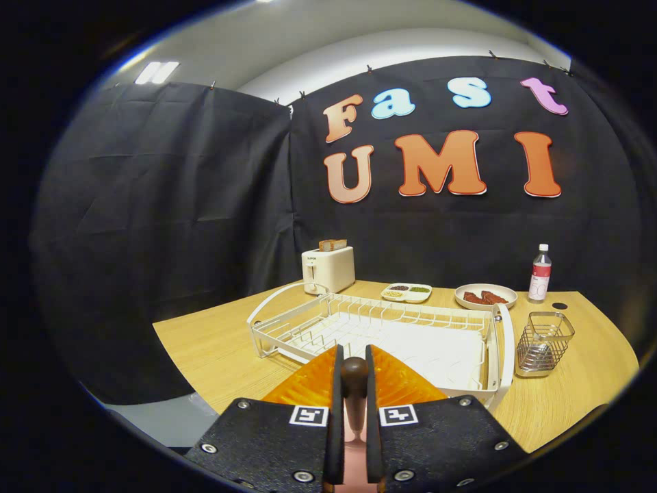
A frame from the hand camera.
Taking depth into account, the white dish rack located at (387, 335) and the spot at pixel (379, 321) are 3.0 inches apart.
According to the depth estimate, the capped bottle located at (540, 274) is 16.1 inches from the camera.
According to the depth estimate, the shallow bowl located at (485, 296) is 20.8 inches from the camera.
